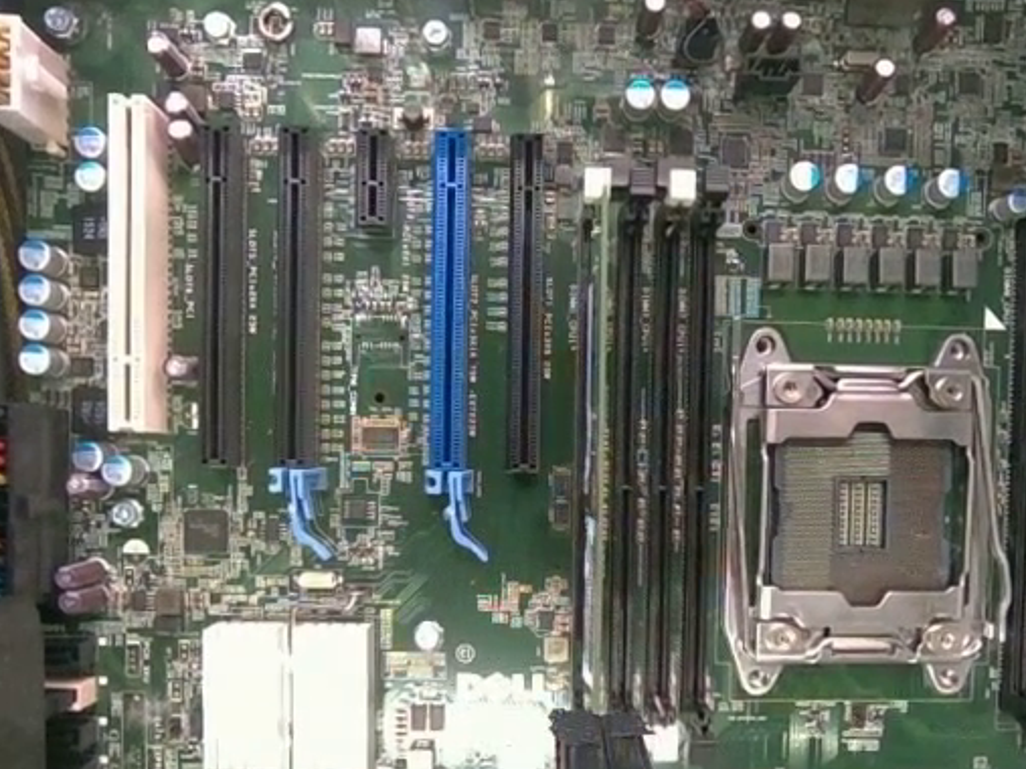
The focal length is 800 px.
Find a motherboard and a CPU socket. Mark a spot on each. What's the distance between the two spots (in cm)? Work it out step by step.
Motherboard: pixel (678, 359), depth ≈ 22.4 cm
CPU socket: pixel (863, 525), depth ≈ 22.7 cm
Gap across the image ≈ 7.1 cm
Depth gap = 22.7 - 22.4 = 0.3 cm
Straight-line distance = √(gap across the image² + depth gap²) = √(7.1² + 0.3²) = 7.1 cm
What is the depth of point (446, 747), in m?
0.23
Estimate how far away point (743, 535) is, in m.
0.22
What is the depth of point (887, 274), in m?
0.22
